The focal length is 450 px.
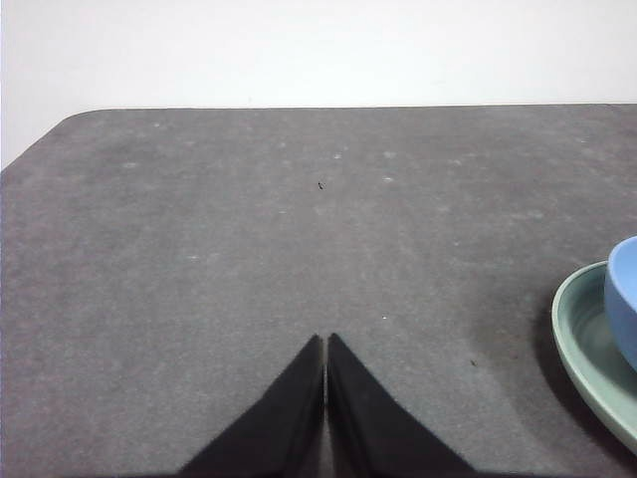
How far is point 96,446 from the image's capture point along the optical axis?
0.728 ft

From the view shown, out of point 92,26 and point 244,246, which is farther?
point 92,26

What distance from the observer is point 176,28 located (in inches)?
24.54

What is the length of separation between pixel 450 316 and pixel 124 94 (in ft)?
1.904

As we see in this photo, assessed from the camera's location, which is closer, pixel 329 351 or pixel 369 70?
pixel 329 351

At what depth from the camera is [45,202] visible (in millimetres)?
430

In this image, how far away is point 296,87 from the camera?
68.2 centimetres

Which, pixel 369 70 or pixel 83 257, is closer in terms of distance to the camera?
pixel 83 257

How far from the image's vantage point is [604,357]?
274 millimetres

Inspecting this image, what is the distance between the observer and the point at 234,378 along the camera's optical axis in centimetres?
25.8

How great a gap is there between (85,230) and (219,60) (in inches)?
14.36

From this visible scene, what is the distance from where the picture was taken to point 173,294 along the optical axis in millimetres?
320

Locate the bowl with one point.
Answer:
(626, 308)

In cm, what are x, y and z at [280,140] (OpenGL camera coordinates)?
(-5.9, 12.7, -58.2)

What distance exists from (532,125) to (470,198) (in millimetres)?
270

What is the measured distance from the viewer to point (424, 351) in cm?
27.9

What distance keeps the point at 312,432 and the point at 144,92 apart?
0.674m

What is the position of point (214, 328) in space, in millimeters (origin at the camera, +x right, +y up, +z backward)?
(-72, -57, -293)
